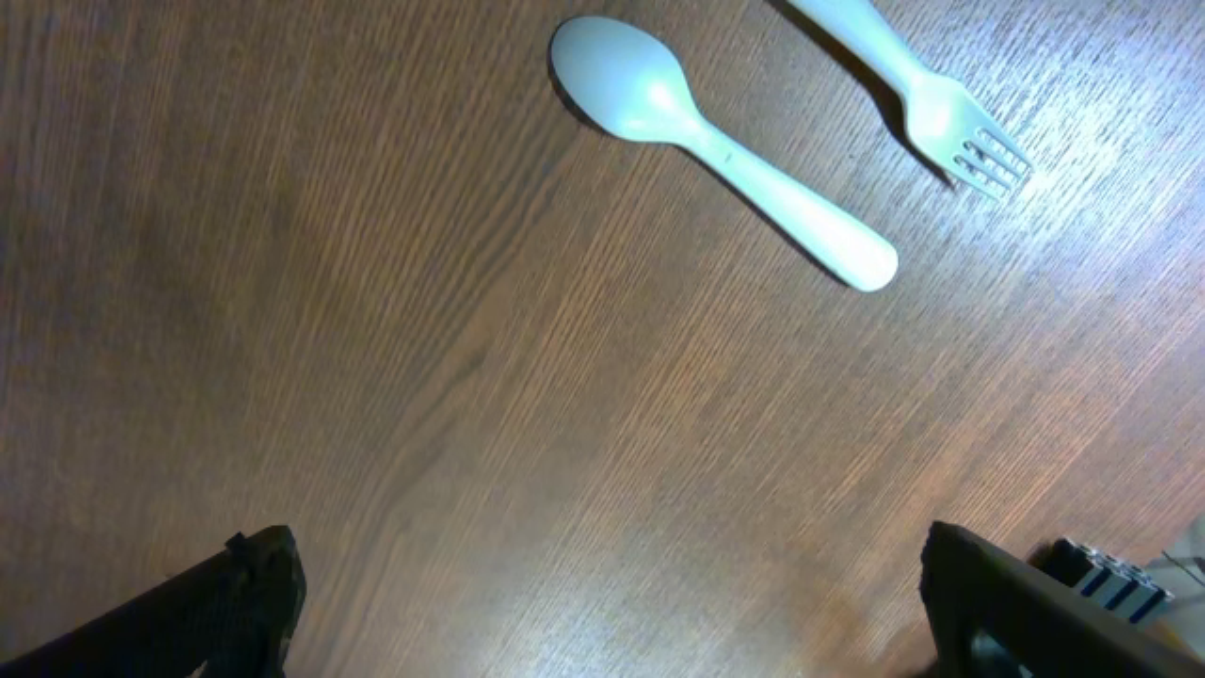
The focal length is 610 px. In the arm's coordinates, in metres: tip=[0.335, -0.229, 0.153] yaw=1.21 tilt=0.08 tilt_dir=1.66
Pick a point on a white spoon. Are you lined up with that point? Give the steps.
White spoon: pixel (710, 134)
Where the gripper would land: (569, 269)
Offset right in the image ≈ 0.052 m
Offset up in the image ≈ 0.052 m
Image right, in the arm's axes = (cos(yaw), sin(yaw)) = (cos(1.21), sin(1.21)) = (0.353, 0.936)
Image up, in the arm's axes = (-sin(yaw), cos(yaw)) = (-0.936, 0.353)
Move = offset right * image right + offset up * image up = 0.052 * (0.353, 0.936) + 0.052 * (-0.936, 0.353) = (-0.030, 0.067) m
New position = tip + move = (0.335, -0.229) + (-0.030, 0.067) = (0.305, -0.162) m
Distance to move = sqrt((-0.030)^2 + 0.067^2) = 0.073 m
Lined up (within 0.02 m)? 0.073 >= 0.02, so no
